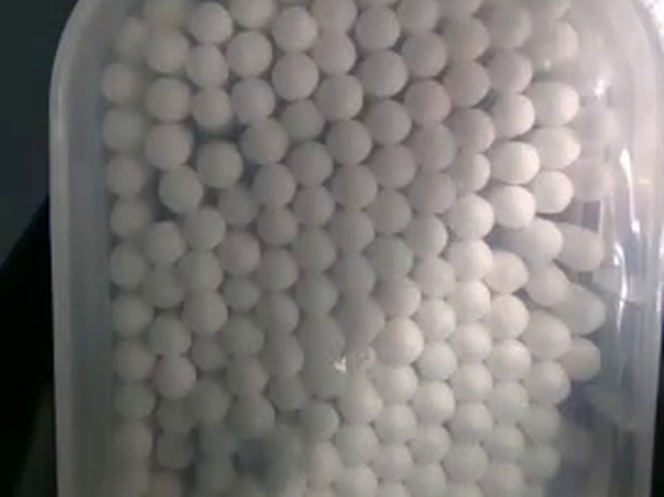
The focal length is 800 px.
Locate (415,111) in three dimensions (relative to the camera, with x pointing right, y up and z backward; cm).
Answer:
(1.0, 1.7, -9.8)

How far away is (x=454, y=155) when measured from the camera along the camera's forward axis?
0.325ft

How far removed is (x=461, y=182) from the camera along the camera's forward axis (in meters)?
0.10

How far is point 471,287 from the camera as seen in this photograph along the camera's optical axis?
0.331 ft

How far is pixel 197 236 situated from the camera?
0.10 meters

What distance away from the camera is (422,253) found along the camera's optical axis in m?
0.10

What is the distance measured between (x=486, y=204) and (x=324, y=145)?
2.1cm

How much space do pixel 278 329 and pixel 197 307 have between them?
0.034 feet

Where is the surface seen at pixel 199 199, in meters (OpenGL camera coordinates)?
(-0.016, 0.006, -0.096)

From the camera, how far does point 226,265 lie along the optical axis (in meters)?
0.10

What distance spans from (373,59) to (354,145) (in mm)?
11

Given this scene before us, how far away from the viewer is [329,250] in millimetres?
99

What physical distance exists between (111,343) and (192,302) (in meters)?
0.01

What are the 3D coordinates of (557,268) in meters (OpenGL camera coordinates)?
(0.027, -0.002, -0.101)

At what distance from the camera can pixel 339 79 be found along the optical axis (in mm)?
97

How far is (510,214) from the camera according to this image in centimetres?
10.0
